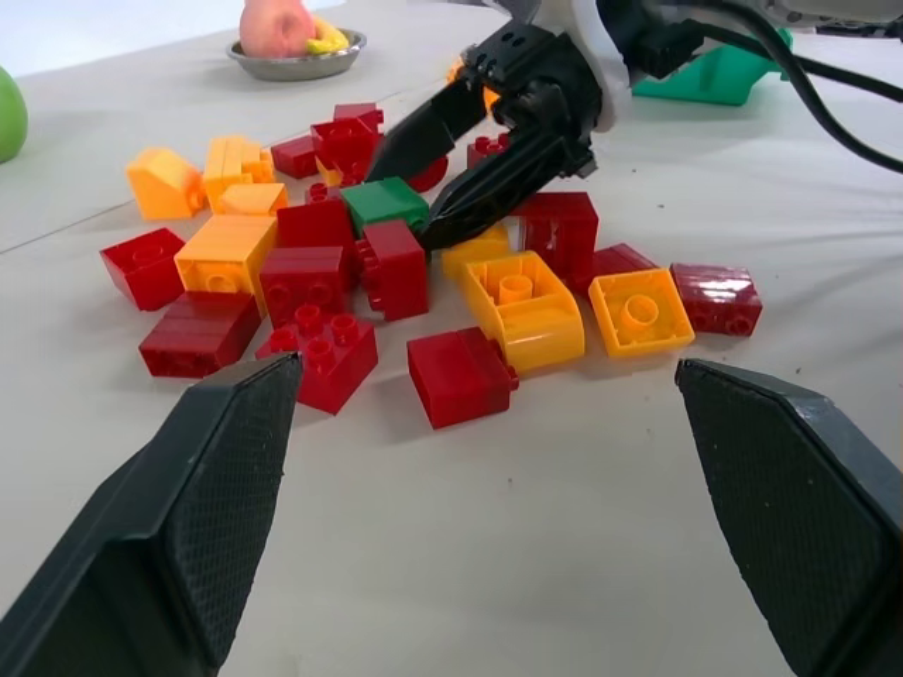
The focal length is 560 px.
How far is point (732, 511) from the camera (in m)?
0.08
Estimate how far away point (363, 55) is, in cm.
62.7
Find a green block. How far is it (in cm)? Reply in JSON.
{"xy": [385, 202], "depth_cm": 26.0}
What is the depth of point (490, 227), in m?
0.25
